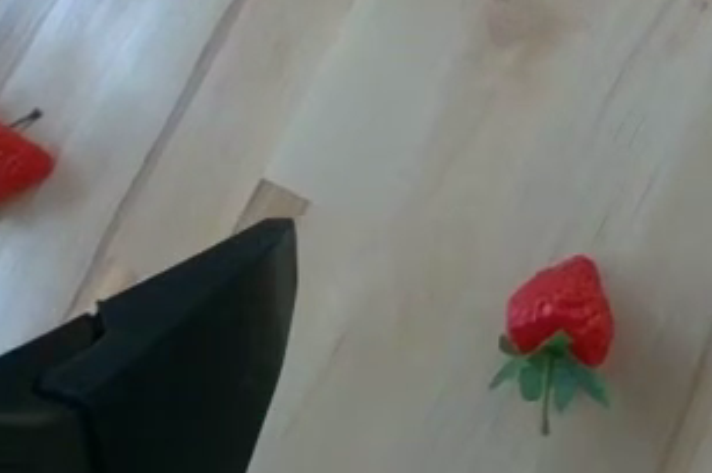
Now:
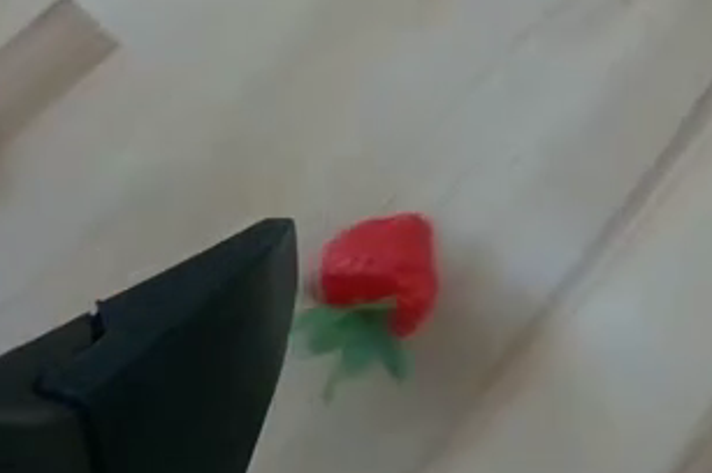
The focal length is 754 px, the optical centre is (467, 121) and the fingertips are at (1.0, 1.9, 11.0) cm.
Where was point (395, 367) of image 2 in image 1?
[598, 394]
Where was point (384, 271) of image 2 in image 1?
[553, 311]
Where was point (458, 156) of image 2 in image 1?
[598, 195]
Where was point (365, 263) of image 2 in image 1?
[538, 308]
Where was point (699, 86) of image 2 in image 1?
out of view
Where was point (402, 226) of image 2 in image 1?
[564, 269]
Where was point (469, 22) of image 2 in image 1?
[569, 80]
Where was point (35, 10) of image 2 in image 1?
[246, 198]
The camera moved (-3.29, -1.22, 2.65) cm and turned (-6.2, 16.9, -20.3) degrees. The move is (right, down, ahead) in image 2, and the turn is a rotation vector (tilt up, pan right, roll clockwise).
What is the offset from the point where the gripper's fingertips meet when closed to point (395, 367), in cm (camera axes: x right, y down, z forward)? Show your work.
In image 1: (598, 394)
Lens distortion: small
With the camera's turn undone = (598, 394) rotated by (6.2, -16.9, 20.3) degrees = (291, 297)
Disparity in x = 291 - 395 = -104 px
Pixels from centre = 291 - 467 = -176 px
Depth = (focal length * move right - pixels from centre * move ahead) / disparity = (754 * (-3.29) - (-176) * 2.65) / (-104) = (-2480.66 - (-466.4)) / (-104) = -2014.26 / (-104) = 19.4 cm
Right of the camera = (x - centre x) * depth / focal length = (395 - 467) * 19.4 / 754 = -1.9 cm
Down from the camera = (y - centre y) * depth / focal length = (367 - 121) * 19.4 / 754 = 6.3 cm
From the fingertips = (right, down, depth) - fingertips = (-1.9, 6.3, 19.4) - (1.0, 1.9, 11.0) = (-2.9, 4.4, 8.4) cm
Between the fingers? no
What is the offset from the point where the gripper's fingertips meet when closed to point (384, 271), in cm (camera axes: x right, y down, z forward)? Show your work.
In image 1: (553, 311)
Lens distortion: small
With the camera's turn undone = (553, 311) rotated by (6.2, -16.9, 20.3) degrees = (276, 209)
Disparity in x = 276 - 384 = -108 px
Pixels from centre = 276 - 467 = -191 px
Depth = (focal length * move right - pixels from centre * move ahead) / disparity = (754 * (-3.29) - (-191) * 2.65) / (-108) = (-2480.66 - (-506.15)) / (-108) = -1974.51 / (-108) = 18.3 cm
Right of the camera = (x - centre x) * depth / focal length = (384 - 467) * 18.3 / 754 = -2.0 cm
Down from the camera = (y - centre y) * depth / focal length = (271 - 121) * 18.3 / 754 = 3.6 cm
From the fingertips = (right, down, depth) - fingertips = (-2.0, 3.6, 18.3) - (1.0, 1.9, 11.0) = (-3.0, 1.7, 7.3) cm
Between the fingers? no
